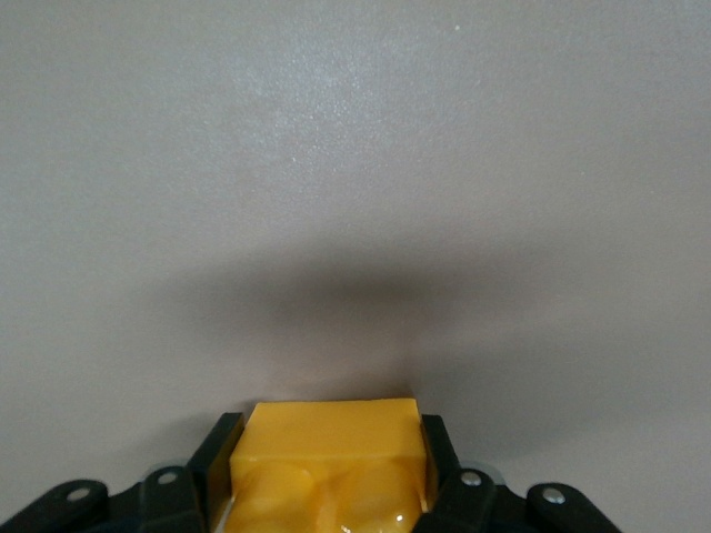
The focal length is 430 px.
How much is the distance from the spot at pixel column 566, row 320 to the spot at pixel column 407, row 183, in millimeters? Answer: About 79 mm.
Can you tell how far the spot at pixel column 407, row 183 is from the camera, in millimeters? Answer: The spot at pixel column 407, row 183 sits about 151 mm away.
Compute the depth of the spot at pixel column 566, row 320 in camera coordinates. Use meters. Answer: 0.162 m from the camera.
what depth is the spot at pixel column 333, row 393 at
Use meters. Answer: Approximately 0.164 m.
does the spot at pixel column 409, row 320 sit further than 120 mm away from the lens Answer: yes
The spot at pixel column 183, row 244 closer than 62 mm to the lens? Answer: no
